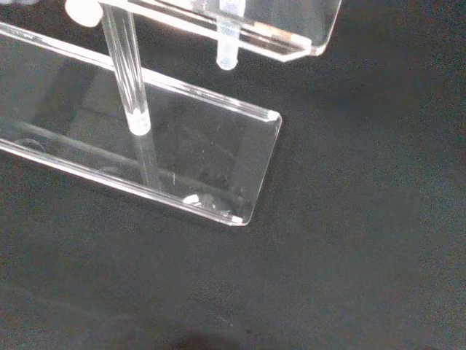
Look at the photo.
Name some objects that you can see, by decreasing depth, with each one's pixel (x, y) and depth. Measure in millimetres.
1. clear plastic tube: [118, 23]; 220 mm
2. clear plastic tube: [228, 31]; 155 mm

